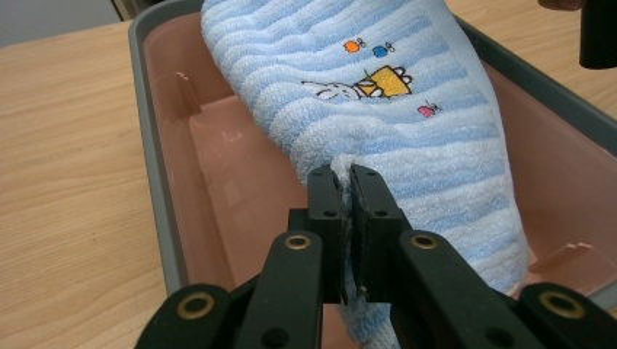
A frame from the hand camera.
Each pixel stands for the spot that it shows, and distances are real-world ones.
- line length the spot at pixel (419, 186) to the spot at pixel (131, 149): 23.3 cm
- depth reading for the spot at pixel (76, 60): 34.2 cm
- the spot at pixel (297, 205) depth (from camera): 21.9 cm
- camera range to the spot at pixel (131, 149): 26.0 cm
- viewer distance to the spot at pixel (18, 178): 24.4 cm
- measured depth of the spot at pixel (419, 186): 13.0 cm
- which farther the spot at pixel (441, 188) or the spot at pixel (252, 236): The spot at pixel (252, 236)
